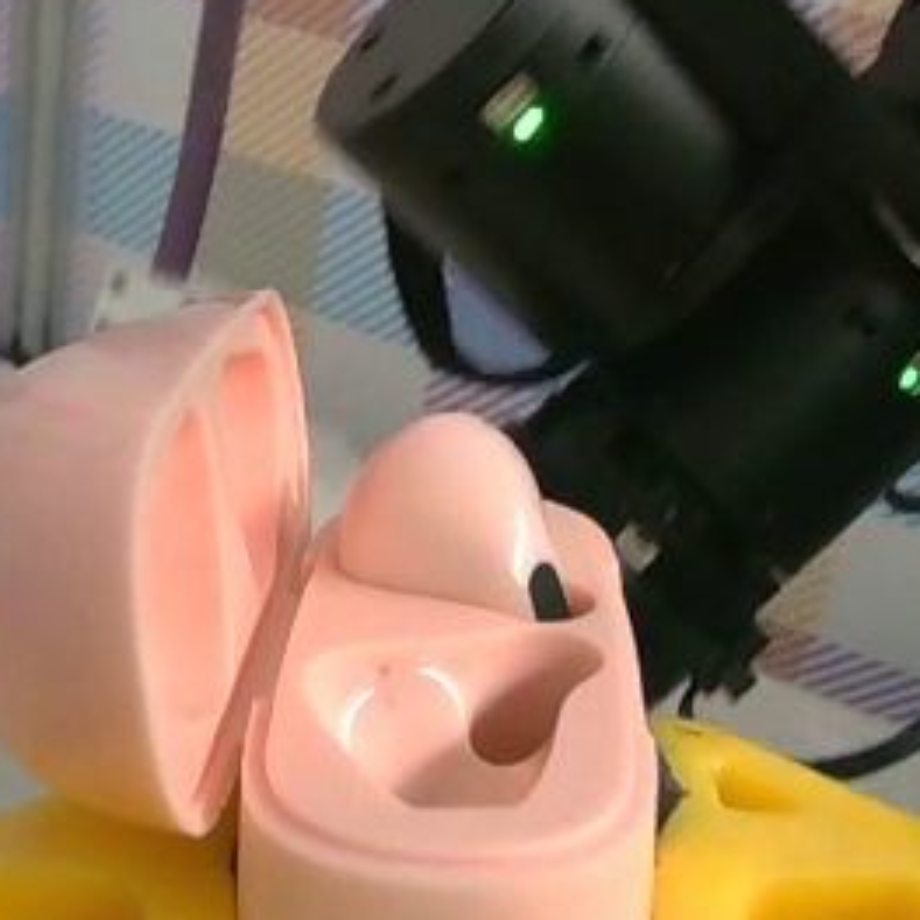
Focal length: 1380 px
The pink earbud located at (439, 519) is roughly 12 millimetres across.
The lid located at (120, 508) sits 64 millimetres from the camera.
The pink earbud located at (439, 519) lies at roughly 82 millimetres from the camera.
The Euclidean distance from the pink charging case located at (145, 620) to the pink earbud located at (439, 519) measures 23 millimetres.
